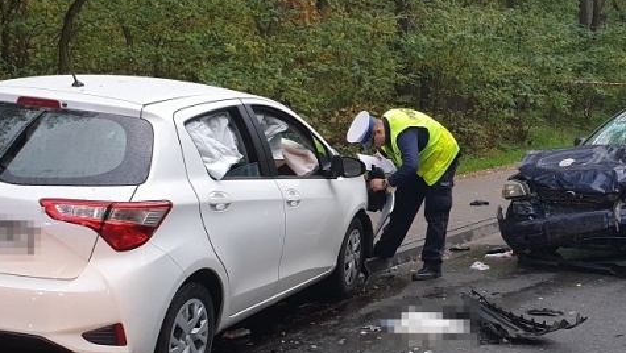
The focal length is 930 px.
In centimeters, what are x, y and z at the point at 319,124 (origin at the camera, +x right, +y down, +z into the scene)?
(12, -85, 1521)

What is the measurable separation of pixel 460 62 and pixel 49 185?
1378 cm

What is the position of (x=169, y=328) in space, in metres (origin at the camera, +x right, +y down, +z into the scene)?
(-0.74, 0.79, 4.95)

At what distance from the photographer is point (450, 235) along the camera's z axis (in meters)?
10.2

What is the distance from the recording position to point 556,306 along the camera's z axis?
7068mm

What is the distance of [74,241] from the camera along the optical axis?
182 inches

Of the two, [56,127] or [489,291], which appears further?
[489,291]

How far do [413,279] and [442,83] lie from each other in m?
10.7

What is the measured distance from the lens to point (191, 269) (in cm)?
504

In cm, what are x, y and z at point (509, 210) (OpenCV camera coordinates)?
(182, 31, 845)

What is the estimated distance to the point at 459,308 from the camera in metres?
6.56

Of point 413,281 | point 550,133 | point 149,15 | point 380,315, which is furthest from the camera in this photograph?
point 550,133

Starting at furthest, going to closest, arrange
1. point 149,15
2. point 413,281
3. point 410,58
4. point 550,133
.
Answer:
point 550,133
point 410,58
point 149,15
point 413,281

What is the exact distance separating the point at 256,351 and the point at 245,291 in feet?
2.05

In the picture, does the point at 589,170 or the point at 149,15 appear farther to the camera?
the point at 149,15

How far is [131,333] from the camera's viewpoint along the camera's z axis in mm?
4663

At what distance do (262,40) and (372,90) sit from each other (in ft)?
9.14

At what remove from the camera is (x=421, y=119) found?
795 cm

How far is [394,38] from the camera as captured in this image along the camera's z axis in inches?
648

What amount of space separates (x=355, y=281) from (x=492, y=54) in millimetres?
11553

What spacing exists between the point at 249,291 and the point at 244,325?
1155mm

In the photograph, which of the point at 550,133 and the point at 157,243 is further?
the point at 550,133

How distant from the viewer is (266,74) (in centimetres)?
1335
